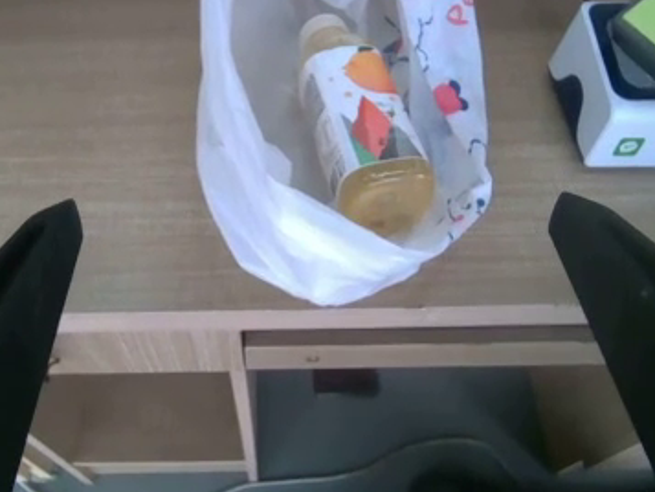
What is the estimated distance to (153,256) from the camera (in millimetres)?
403

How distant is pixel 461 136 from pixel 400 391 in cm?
78.0

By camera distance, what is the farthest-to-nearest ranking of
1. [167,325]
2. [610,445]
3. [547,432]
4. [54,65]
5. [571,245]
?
[547,432] → [610,445] → [54,65] → [167,325] → [571,245]

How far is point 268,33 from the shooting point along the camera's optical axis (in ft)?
1.680

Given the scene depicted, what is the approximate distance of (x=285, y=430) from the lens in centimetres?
105.9

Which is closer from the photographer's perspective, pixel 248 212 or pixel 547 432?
pixel 248 212

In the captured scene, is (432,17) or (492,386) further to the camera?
(492,386)

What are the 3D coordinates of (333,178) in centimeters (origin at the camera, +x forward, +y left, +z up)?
(40.2, -0.2, 4.3)

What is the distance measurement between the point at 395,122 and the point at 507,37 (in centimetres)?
22.0

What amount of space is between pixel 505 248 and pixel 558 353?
147 millimetres

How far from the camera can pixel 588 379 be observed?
959mm

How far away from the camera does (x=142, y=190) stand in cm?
43.3

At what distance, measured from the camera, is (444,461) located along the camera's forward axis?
1062mm

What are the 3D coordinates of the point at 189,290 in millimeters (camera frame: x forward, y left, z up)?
(392, 91, -30)

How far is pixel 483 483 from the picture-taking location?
3.449 feet

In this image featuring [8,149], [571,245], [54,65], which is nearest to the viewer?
[571,245]

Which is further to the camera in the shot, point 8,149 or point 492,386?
point 492,386

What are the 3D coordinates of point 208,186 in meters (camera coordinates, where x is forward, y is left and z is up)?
(0.362, 0.073, 0.036)

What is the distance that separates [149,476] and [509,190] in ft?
2.654

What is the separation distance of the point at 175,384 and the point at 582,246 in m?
0.917

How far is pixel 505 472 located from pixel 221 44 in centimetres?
94.7

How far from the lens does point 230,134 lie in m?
0.336

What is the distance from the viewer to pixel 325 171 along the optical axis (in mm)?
418
